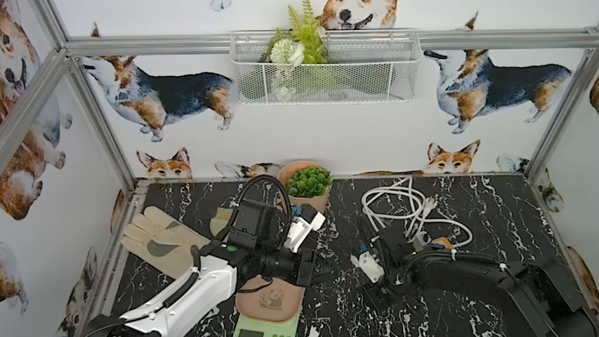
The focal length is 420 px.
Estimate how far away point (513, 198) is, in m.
1.20
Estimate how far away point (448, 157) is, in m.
1.24
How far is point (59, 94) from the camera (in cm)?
91.8
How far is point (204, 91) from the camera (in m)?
1.06
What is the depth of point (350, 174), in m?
1.28
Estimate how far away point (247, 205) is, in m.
0.70
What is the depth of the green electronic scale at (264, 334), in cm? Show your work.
Physical size ≈ 13.8 cm
Endpoints: (232, 333), (296, 336)
Size in pixels = sqrt((296 - 232)^2 + (336 - 333)^2) = 64 px
Depth = focal length * physical size / size in pixels = 420 * 13.8 / 64 = 90.6 cm
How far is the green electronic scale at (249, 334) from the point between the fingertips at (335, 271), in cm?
25.5
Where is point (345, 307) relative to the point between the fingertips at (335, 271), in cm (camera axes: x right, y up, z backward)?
2.9, -10.4, -15.3
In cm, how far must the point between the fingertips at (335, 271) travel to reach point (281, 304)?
19.2
